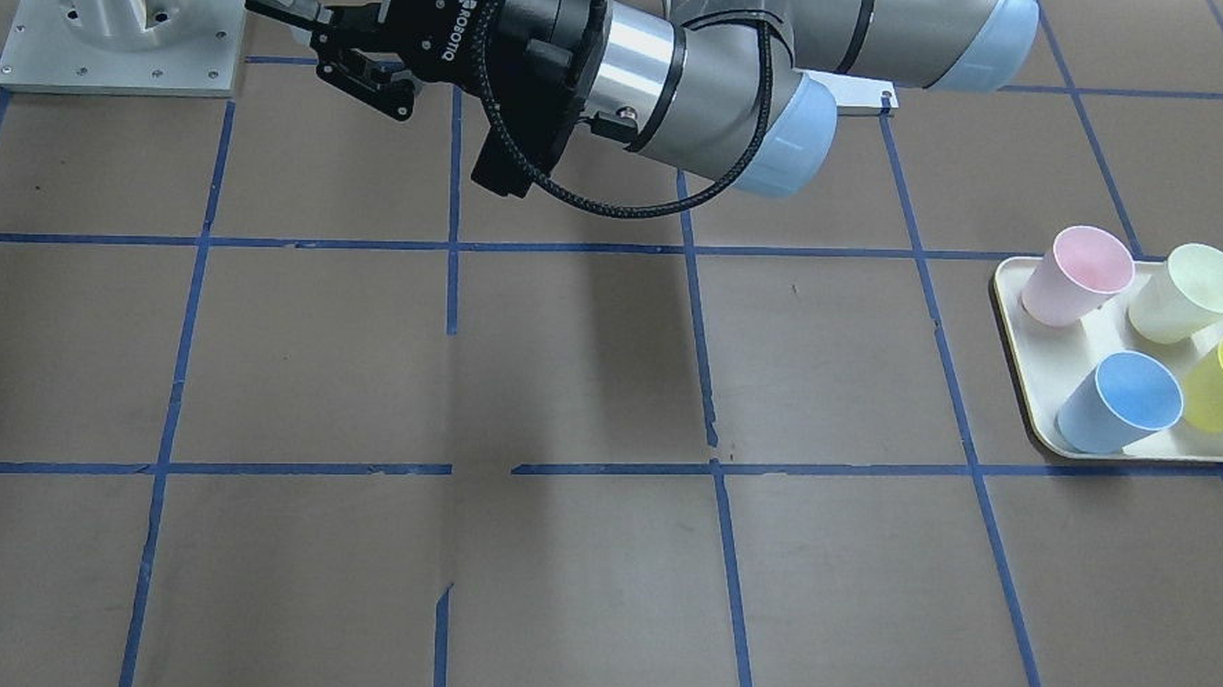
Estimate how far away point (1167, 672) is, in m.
0.792
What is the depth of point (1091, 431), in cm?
85.3
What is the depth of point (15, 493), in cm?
82.7
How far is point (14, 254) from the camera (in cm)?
94.2
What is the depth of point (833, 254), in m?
0.988
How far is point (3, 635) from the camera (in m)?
0.767
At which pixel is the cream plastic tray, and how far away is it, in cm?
(1095, 388), 84.4 cm
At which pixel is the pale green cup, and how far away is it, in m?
(1198, 284), 0.933 m
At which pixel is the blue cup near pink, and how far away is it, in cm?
(1128, 395), 87.6 cm
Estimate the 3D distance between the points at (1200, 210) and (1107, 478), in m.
0.366
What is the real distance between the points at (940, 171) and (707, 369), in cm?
37.1
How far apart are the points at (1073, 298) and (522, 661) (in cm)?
60.9
